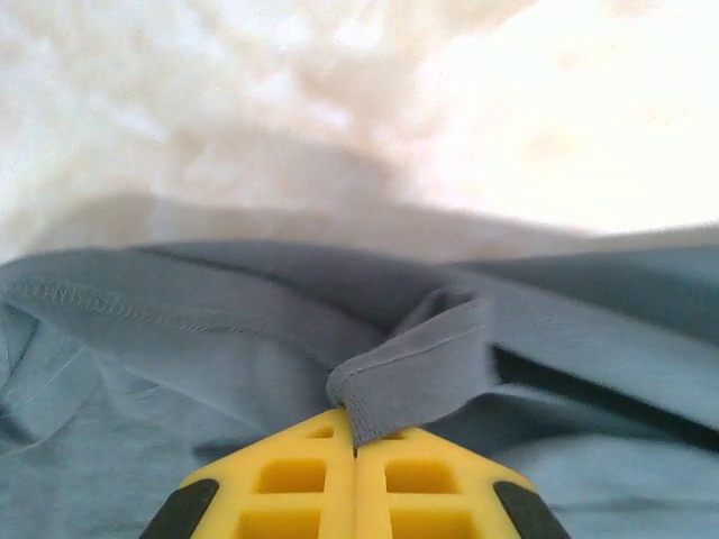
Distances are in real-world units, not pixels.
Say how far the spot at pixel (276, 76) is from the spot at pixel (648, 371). The estimated distance from the spot at pixel (648, 371) to the spot at pixel (276, 76) is 0.168 meters.
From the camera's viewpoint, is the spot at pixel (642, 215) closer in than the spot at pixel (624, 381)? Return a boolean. False
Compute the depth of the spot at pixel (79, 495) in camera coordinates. The camera's distance to the spot at pixel (79, 495) comes out to 0.164 meters.
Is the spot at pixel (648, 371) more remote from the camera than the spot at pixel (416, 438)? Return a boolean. True
